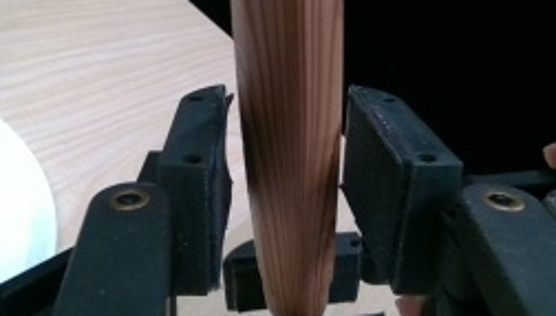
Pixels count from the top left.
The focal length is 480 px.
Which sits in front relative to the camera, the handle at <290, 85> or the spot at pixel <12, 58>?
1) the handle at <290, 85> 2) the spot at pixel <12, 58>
1
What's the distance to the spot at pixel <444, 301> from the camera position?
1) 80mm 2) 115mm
1
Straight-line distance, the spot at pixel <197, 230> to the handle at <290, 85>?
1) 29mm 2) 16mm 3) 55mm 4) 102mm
1
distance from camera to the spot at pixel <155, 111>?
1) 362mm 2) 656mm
1
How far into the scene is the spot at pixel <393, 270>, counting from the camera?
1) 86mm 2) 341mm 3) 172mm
1
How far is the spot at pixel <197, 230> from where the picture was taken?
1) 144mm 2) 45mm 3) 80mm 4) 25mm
3
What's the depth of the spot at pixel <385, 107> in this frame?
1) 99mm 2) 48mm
1
